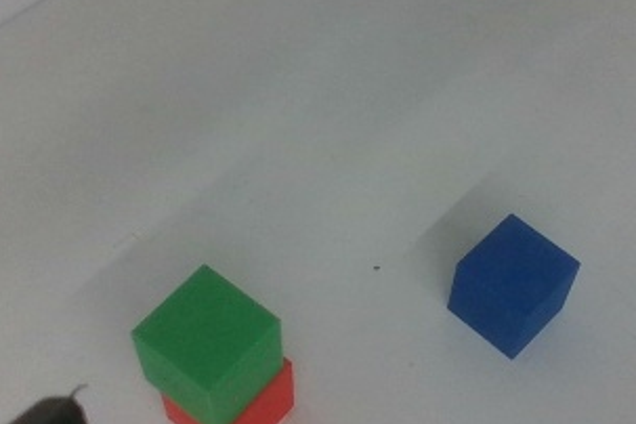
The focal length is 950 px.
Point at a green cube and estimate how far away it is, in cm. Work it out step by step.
Location: (208, 338)
Opposite edges: (163, 304), (259, 391)
Span in pixels = √((259 - 163)² + (391 - 304)²) = 130 px
Real span ≈ 6.5 cm
Depth = focal length × real span / span in pixels = 950 × 6.5 / 130 = 47.5 cm
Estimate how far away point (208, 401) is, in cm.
43.8
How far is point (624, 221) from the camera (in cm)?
60.6
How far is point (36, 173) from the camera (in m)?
0.630
